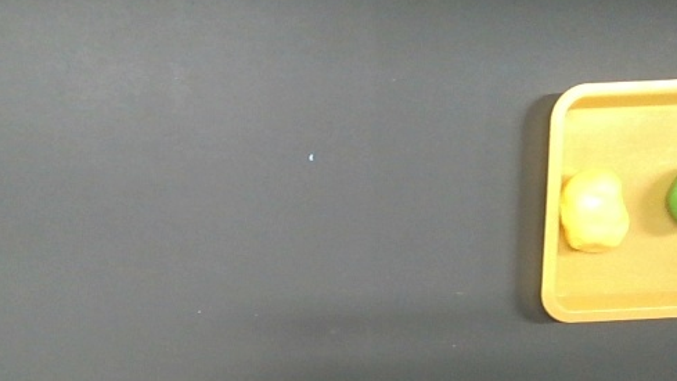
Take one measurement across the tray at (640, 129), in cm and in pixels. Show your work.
Physical size: about 26.5 cm
Edges: (622, 83), (622, 319)
Size in the image = 319 - 83 = 236 px
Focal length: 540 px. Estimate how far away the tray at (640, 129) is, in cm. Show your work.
Depth = focal length * physical size / size in the image = 540 * 26.5 / 236 = 60.6 cm
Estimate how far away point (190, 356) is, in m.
0.652
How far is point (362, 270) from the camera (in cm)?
63.3
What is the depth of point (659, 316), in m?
0.628
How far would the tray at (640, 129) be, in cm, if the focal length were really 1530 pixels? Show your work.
Depth = focal length * physical size / size in the image = 1530 * 26.5 / 236 = 171.8 cm
